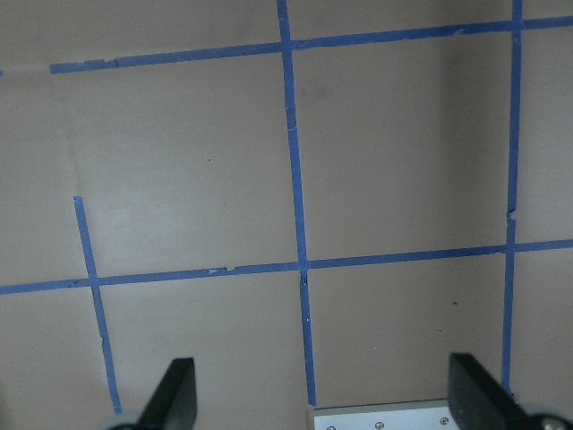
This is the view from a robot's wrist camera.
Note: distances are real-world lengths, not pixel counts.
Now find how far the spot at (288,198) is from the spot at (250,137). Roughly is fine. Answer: 79 millimeters.
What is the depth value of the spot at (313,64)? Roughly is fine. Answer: 430 millimeters.
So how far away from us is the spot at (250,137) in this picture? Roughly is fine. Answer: 447 millimeters.
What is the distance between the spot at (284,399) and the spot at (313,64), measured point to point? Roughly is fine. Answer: 398 millimeters.
